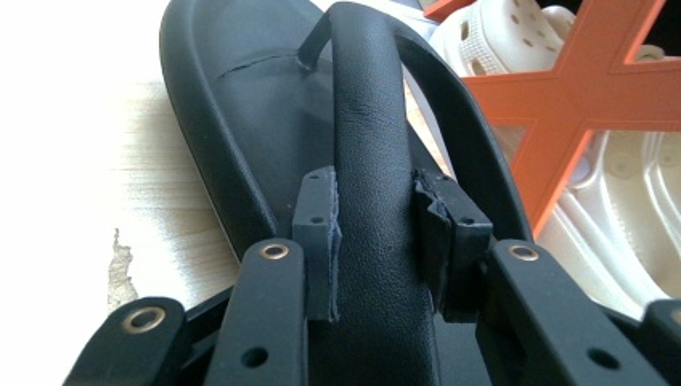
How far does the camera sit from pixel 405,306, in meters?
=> 0.088 m
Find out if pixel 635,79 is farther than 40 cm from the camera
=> No
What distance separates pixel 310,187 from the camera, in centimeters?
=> 9.4 cm
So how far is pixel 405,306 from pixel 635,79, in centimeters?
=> 16.1 cm
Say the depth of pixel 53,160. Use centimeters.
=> 13.4 cm
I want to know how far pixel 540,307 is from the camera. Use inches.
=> 2.2 in
